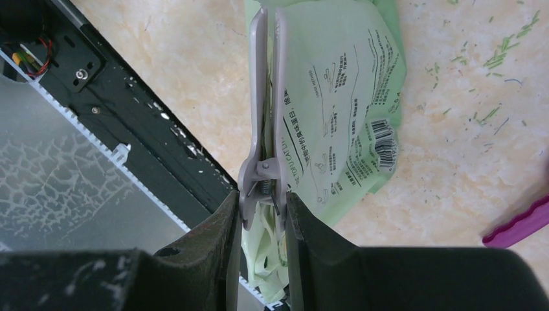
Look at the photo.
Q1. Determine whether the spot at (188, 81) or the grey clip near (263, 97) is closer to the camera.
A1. grey clip near (263, 97)

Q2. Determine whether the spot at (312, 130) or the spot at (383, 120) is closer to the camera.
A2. spot at (312, 130)

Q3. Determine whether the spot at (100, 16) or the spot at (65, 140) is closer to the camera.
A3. spot at (100, 16)

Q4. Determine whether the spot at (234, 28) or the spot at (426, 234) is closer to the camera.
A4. spot at (234, 28)

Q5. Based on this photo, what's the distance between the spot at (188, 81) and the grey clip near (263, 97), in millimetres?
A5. 264

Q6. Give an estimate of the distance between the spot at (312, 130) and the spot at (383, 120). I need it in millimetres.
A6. 176

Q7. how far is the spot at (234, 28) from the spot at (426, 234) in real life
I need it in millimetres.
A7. 401

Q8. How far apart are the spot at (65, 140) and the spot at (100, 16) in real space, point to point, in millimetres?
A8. 198

